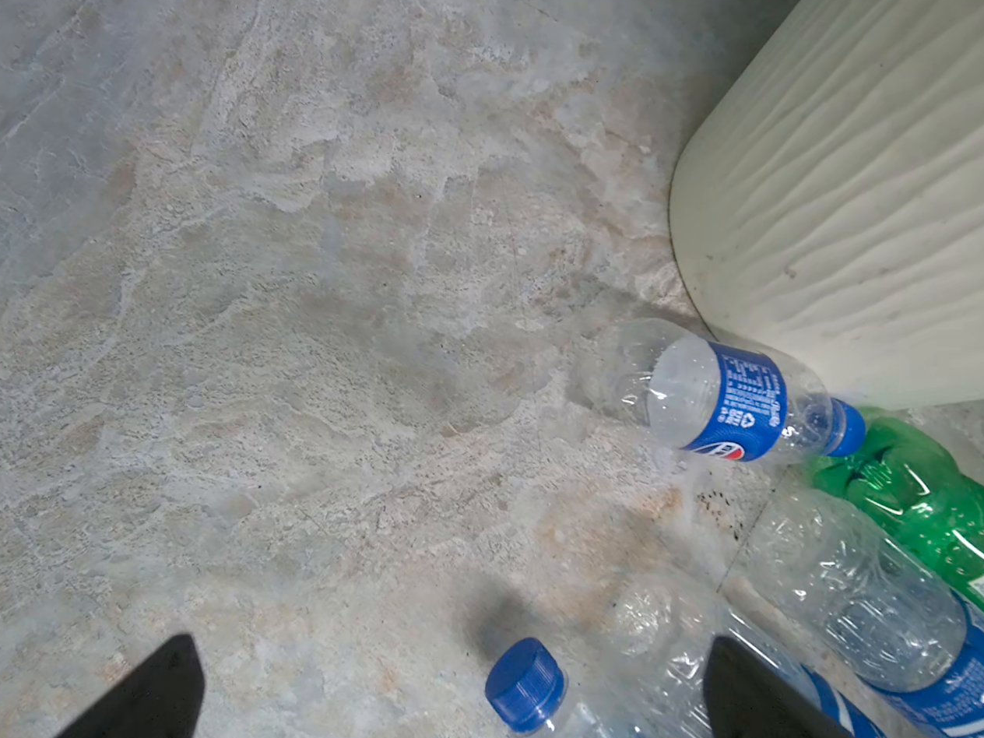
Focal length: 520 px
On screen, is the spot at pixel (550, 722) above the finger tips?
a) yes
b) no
b
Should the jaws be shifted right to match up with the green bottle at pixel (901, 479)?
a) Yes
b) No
a
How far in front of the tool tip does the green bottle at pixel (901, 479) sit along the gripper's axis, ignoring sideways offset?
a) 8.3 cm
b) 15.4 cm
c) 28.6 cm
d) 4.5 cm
b
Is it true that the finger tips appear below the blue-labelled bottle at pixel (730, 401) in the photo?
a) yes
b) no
a
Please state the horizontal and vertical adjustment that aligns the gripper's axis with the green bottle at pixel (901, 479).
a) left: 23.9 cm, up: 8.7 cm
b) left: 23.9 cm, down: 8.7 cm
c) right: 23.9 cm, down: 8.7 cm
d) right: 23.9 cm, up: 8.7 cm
c
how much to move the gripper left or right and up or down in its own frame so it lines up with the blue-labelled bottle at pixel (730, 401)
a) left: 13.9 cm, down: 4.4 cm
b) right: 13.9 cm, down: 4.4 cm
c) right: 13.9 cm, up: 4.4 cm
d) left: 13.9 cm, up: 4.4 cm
b
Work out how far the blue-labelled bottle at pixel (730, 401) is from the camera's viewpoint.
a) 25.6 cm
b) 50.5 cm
a
